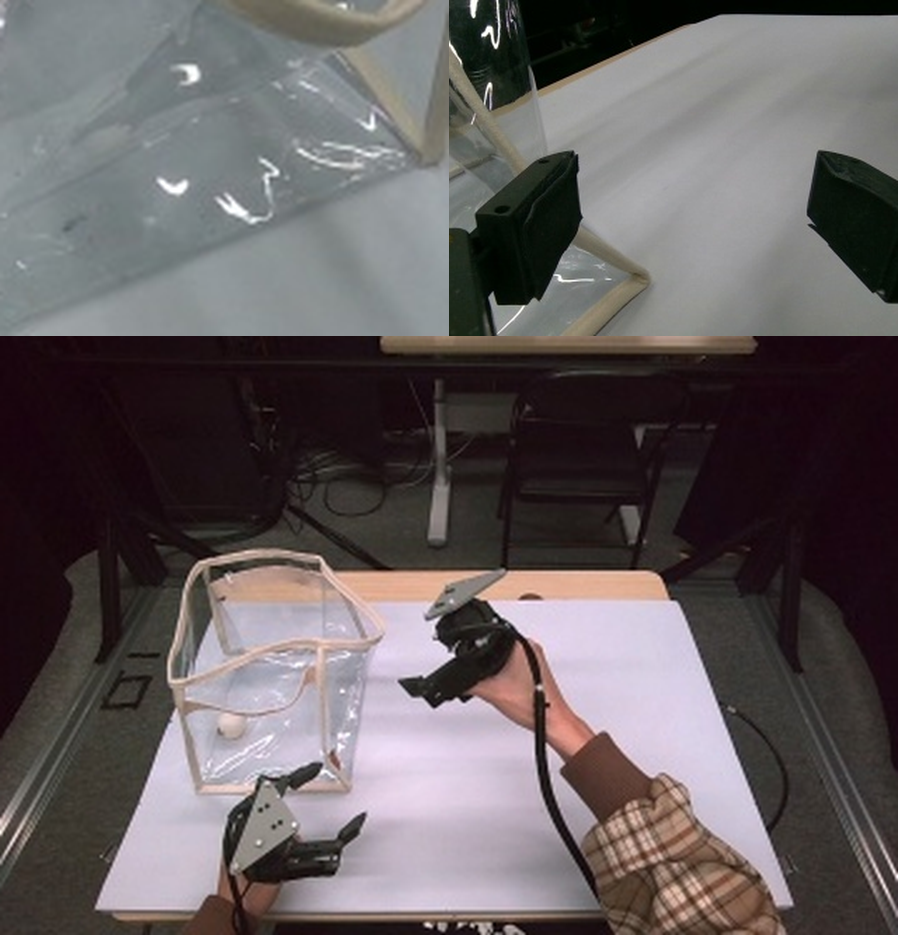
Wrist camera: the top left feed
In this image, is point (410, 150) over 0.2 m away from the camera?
Yes.

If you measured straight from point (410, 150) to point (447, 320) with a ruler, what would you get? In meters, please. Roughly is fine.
0.08

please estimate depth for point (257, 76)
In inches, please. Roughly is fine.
14

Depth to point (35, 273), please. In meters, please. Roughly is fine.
0.29

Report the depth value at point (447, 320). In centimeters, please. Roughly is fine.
29

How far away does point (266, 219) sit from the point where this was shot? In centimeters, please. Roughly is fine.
31

